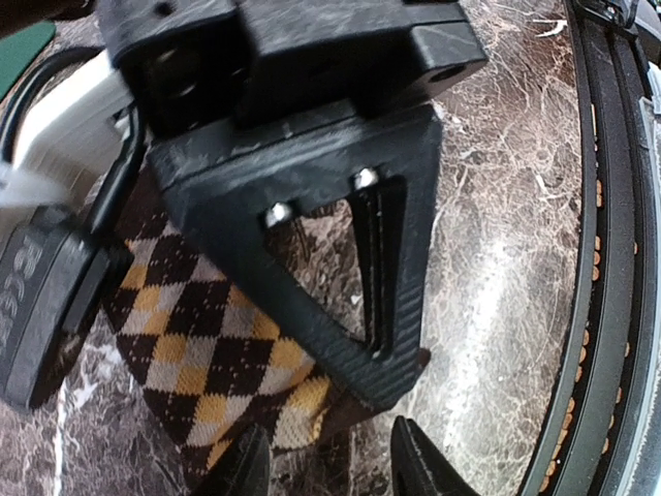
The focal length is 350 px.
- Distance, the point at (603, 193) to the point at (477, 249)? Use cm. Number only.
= 9.4
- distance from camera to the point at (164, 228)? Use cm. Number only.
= 15.2
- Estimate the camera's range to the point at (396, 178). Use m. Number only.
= 0.078
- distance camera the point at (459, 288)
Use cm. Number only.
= 14.4
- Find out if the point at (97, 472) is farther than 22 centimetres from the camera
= no
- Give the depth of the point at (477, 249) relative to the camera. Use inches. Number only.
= 5.9
